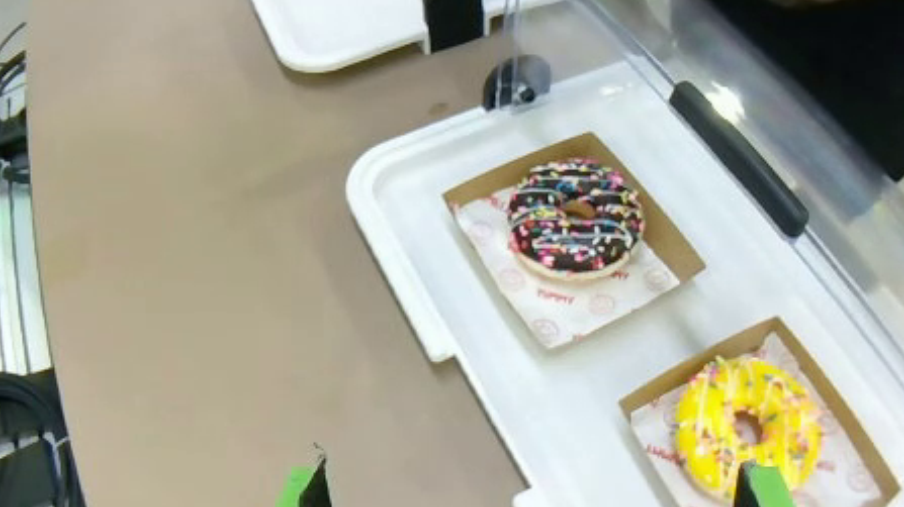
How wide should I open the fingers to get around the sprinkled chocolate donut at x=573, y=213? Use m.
0.09
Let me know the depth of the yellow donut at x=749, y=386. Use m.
0.43
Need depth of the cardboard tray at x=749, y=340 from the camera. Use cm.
46
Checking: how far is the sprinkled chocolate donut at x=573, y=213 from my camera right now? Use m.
0.49
